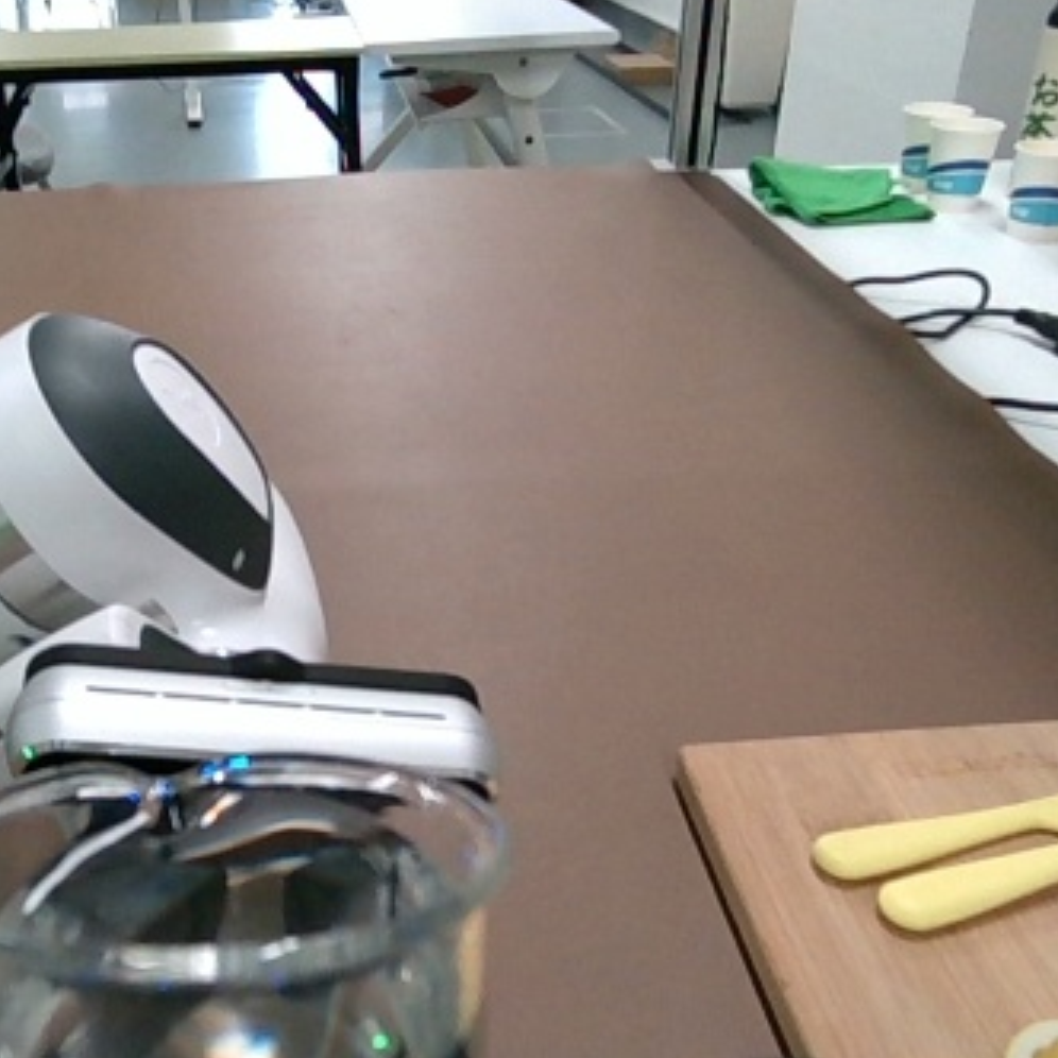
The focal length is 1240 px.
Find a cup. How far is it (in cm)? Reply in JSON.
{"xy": [1050, 170], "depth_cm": 115.7}
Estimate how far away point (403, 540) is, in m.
0.71
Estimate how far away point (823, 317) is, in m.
1.00
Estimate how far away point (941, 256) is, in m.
1.14
